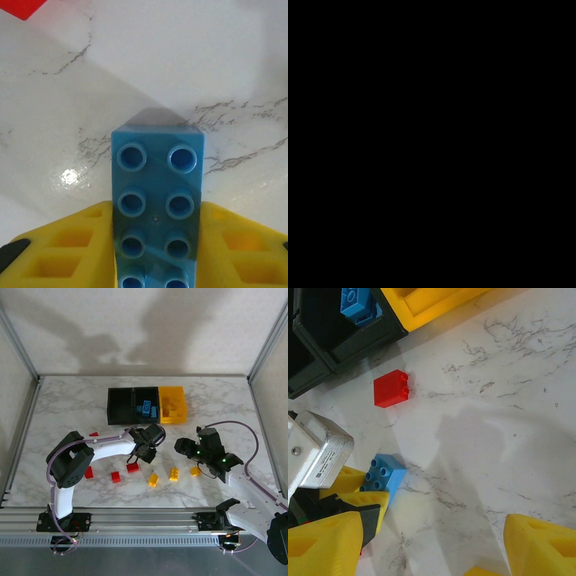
Prompt: Teleop question: on the wrist feed, do I drive up or down to aim at the blue brick near [157, 204]?
Response: up

Prompt: Estimate depth: the blue brick near [157, 204]. Give it in cm.
Response: 8.2 cm

